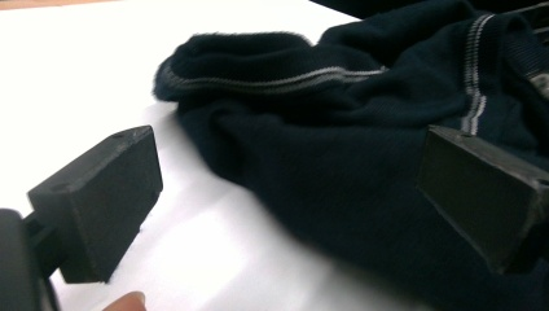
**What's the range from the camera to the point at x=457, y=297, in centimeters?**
14.0

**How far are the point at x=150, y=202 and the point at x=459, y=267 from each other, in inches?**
5.7

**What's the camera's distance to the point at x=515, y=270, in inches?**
2.6

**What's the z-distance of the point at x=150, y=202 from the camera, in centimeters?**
8.6

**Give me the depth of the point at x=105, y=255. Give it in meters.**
0.065

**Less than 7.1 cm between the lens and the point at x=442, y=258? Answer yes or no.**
No.

